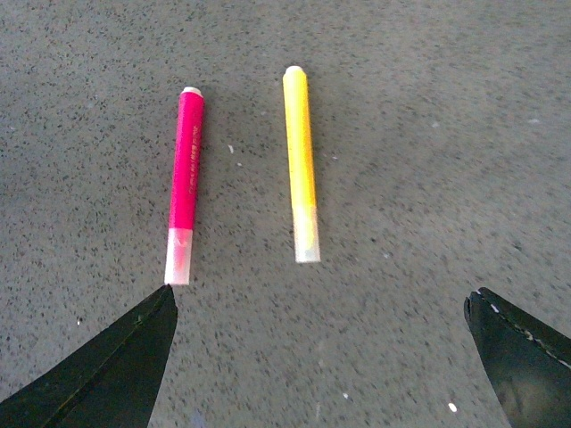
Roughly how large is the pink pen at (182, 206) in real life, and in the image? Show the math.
Real size: about 13.0 cm
Opposite edges: (176, 284), (192, 87)
Size in the image = sqrt((192 - 176)^2 + (284 - 87)^2) = 198 px
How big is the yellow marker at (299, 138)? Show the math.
Real size: about 12.9 cm
Opposite edges: (294, 66), (308, 261)
Size in the image = sqrt((308 - 294)^2 + (261 - 66)^2) = 196 px
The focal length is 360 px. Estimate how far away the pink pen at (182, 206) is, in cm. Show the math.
Depth = focal length * real size / size in the image = 360 * 13.0 / 198 = 23.6 cm
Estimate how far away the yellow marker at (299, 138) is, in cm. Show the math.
Depth = focal length * real size / size in the image = 360 * 12.9 / 196 = 23.7 cm
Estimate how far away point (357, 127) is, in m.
0.235
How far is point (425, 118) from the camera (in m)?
0.232
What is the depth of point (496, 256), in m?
0.216
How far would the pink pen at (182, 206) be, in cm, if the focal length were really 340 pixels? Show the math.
Depth = focal length * real size / size in the image = 340 * 13.0 / 198 = 22.3 cm
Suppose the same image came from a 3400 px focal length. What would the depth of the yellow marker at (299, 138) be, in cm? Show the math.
Depth = focal length * real size / size in the image = 3400 * 12.9 / 196 = 223.8 cm
